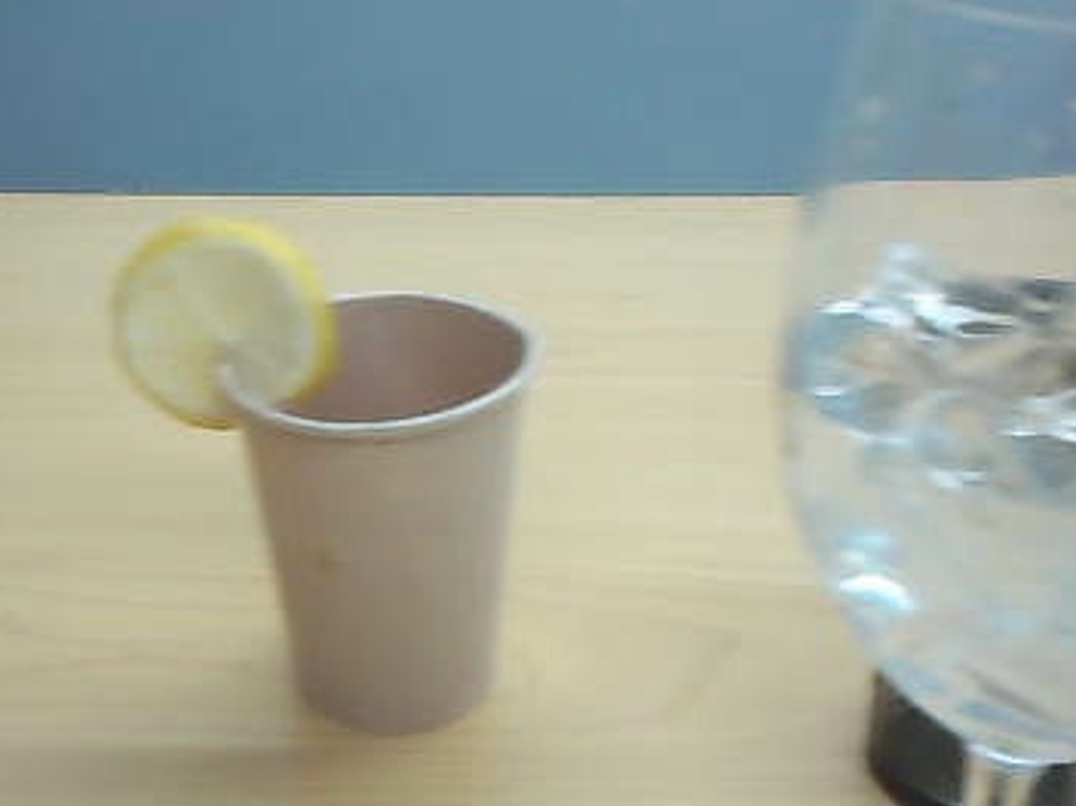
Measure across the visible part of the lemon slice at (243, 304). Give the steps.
Real size: about 5.3 cm
Edge pixels: (121, 366), (313, 270)
Apparent size = sqrt((313 - 121)^2 + (366 - 270)^2) = 215 px
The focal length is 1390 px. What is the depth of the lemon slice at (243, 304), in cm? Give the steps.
Depth = focal length * real size / apparent size = 1390 * 5.3 / 215 = 34.3 cm
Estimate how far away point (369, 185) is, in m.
0.725
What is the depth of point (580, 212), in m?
0.688
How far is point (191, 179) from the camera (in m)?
0.729
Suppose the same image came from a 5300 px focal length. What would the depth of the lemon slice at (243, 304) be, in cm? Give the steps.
Depth = focal length * real size / apparent size = 5300 * 5.3 / 215 = 130.7 cm
